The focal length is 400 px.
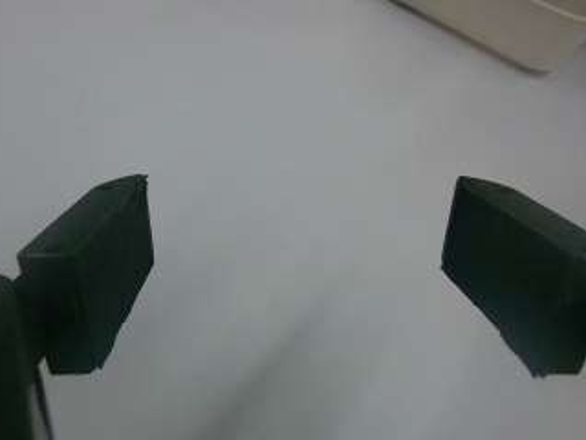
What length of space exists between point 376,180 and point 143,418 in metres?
0.168

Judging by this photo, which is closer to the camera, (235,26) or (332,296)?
(332,296)

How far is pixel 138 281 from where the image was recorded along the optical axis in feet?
0.308

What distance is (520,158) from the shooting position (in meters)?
0.275

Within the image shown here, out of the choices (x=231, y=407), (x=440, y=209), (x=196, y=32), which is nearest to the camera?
(x=231, y=407)

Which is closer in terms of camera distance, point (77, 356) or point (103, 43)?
point (77, 356)

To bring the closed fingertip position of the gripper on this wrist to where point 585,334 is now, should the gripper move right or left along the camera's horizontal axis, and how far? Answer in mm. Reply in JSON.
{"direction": "right", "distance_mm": 55}

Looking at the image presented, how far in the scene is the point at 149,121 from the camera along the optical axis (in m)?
0.226

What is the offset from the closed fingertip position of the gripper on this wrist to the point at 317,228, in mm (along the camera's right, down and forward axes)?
(13, 9, 96)

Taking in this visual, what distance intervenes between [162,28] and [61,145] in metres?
0.134

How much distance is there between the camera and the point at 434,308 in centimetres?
18.8

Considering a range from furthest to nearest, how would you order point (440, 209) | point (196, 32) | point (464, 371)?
point (196, 32) > point (440, 209) > point (464, 371)

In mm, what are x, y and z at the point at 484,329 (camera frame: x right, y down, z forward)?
(88, 50, 187)

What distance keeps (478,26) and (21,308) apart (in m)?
0.396

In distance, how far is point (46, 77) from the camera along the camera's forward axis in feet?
0.761

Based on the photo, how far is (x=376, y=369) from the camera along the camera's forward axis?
0.535 feet

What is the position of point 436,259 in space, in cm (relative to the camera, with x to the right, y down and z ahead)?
(7.3, 2.0, 20.6)

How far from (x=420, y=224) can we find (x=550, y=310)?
0.475 feet

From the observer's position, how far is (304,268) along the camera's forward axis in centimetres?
18.8

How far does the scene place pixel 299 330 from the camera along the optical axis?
0.167m

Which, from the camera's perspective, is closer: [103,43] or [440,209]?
[440,209]

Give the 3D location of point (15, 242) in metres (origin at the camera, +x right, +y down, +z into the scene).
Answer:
(-0.121, 0.010, 0.166)

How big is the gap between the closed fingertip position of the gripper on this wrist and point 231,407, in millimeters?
83

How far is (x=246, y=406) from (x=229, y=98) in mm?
184

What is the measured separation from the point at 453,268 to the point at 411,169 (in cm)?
15.1

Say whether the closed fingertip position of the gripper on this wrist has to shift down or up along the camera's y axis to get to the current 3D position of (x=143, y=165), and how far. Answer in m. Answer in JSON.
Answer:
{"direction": "up", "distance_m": 0.024}

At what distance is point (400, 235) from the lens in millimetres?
212
